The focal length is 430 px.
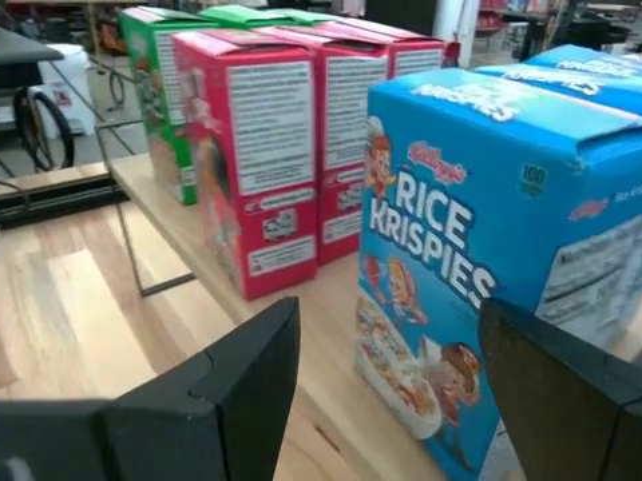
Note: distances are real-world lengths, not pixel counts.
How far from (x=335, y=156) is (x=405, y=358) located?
0.119 m

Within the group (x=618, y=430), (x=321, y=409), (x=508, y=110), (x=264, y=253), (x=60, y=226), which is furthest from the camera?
(x=60, y=226)

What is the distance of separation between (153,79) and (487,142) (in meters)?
0.262

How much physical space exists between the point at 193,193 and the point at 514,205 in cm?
26.9

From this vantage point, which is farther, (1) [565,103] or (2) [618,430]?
(1) [565,103]

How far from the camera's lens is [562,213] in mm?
86

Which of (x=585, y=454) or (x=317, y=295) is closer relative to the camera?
(x=585, y=454)

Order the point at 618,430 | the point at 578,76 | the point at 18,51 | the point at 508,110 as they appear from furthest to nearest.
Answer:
the point at 18,51
the point at 578,76
the point at 508,110
the point at 618,430

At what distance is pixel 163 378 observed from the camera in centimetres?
6.6

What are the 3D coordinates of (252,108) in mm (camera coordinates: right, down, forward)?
(-29, -56, 187)

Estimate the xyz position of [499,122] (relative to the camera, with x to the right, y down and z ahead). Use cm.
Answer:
(4.1, -2.7, 9.6)

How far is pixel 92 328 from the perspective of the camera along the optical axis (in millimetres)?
432

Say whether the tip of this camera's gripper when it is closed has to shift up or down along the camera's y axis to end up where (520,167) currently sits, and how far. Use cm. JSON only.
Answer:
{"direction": "up", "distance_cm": 3.5}

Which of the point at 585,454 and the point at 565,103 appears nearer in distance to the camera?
the point at 585,454

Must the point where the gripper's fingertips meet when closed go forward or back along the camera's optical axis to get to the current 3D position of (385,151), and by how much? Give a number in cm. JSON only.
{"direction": "forward", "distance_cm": 2.1}

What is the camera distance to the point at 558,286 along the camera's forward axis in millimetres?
96

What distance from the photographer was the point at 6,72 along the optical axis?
2.877 ft

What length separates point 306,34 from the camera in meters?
0.229

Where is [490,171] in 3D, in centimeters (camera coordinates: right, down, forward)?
(3.9, -1.6, 9.8)

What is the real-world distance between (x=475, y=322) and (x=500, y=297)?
13 millimetres

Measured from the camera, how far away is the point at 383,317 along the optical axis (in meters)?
0.157

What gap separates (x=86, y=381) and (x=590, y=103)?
0.410 meters

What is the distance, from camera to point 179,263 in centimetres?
52.6

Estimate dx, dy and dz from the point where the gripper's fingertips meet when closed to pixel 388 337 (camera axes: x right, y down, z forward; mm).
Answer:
(6, 16, 50)

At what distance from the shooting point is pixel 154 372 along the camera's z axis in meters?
0.384

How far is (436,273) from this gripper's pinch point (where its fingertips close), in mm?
24

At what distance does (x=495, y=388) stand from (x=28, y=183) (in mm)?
777
